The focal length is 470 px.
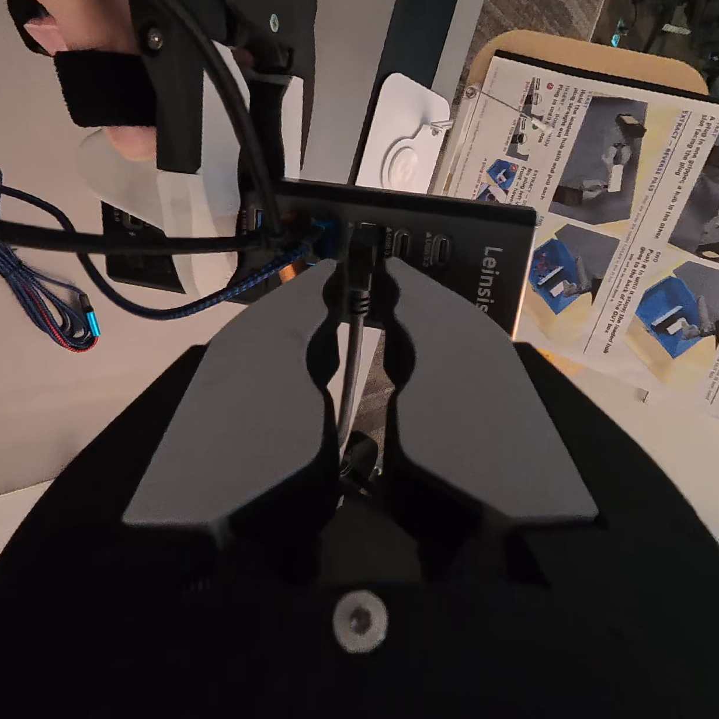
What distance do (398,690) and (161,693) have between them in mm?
23

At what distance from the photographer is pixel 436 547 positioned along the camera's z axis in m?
0.078

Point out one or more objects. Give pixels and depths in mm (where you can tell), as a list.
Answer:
- coiled blue braided cable [13, 267]
- printed instruction sheet [686, 256]: 450 mm
- hub [444, 237]: 155 mm

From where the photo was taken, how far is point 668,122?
422 millimetres

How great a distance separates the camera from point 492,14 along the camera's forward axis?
1.701 meters

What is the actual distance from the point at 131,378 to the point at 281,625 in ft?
1.663

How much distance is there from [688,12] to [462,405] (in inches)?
153.63

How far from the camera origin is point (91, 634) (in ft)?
0.191

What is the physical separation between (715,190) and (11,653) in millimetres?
563

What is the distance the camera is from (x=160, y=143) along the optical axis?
0.448 ft

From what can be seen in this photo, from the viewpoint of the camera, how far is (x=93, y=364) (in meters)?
0.466

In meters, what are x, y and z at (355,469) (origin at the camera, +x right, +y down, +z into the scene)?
(-0.014, 0.502, 2.391)

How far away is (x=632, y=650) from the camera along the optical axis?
2.06 inches

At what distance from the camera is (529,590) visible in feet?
0.188

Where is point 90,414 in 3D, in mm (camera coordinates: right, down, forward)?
(-270, 48, 491)
